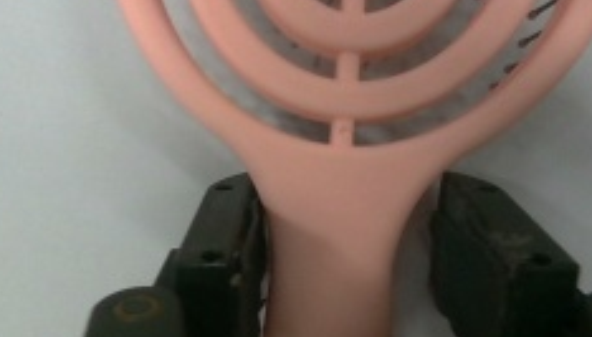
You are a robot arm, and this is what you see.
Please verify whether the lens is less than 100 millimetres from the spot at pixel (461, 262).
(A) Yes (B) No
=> (A) Yes
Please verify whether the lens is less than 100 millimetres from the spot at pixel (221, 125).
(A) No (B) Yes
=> (B) Yes
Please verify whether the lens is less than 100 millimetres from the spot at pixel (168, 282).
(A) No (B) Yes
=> (B) Yes
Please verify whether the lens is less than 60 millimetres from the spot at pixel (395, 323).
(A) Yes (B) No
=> (B) No
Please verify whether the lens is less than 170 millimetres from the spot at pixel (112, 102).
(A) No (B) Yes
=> (B) Yes
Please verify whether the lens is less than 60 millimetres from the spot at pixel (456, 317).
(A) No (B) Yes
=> (A) No
